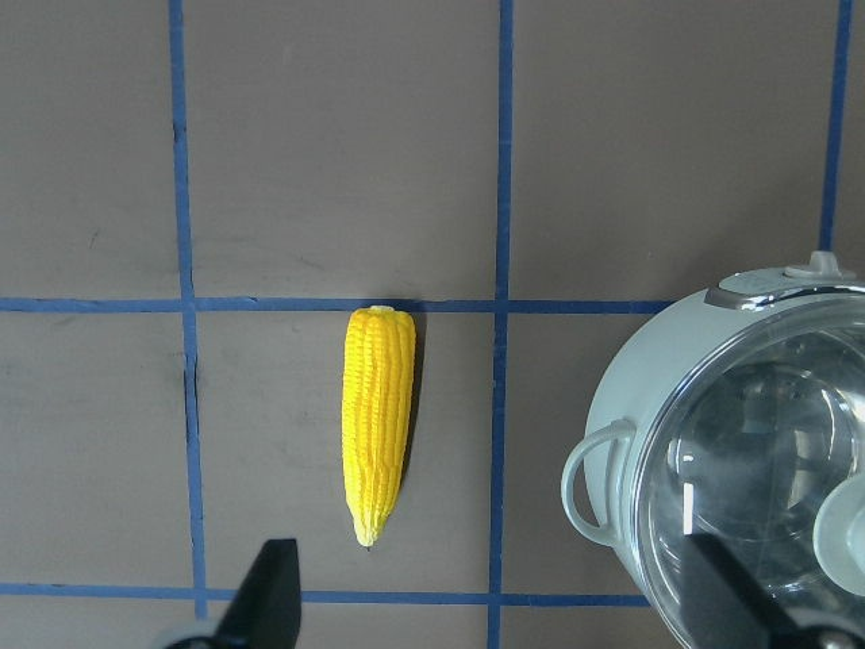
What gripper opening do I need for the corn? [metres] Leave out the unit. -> 0.053
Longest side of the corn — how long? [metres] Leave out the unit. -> 0.185
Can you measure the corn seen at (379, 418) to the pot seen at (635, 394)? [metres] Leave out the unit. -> 0.175
